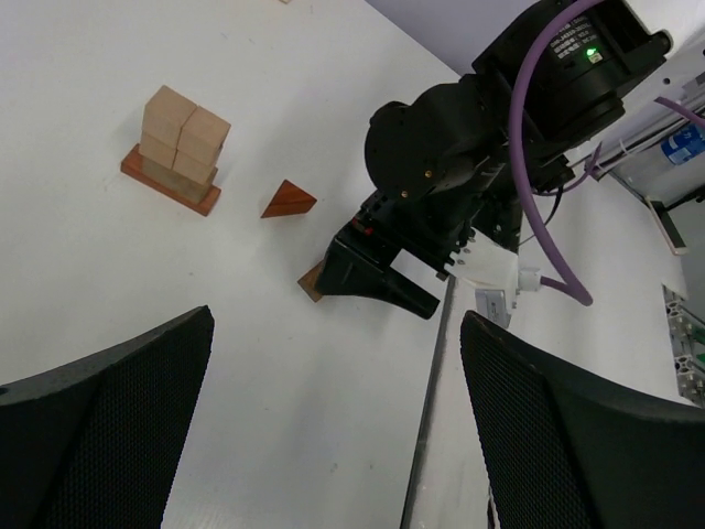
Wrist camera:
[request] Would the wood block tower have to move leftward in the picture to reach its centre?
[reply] No.
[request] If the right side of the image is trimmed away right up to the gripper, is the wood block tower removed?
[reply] No.
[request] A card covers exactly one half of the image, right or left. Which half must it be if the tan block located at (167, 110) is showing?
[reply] Right.
